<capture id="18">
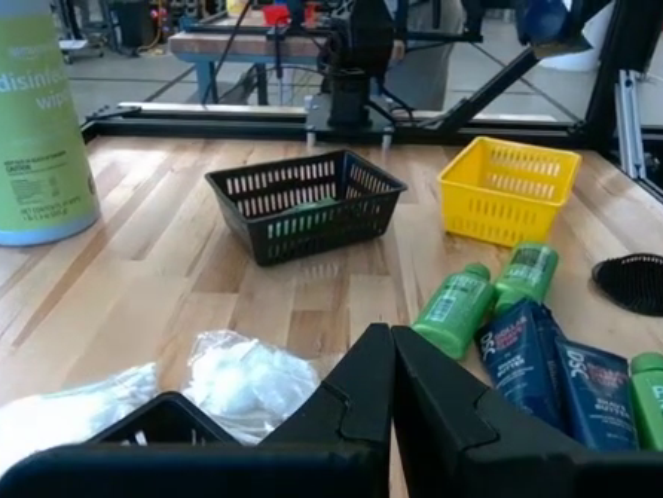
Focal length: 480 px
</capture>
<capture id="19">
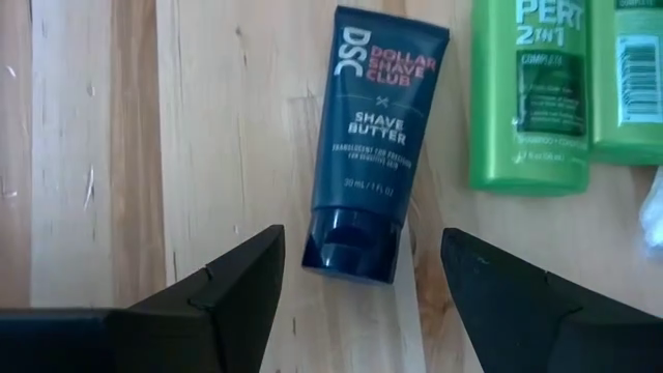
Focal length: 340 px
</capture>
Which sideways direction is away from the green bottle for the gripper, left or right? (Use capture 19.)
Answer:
Left.
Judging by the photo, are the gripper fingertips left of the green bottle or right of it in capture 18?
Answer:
Left.
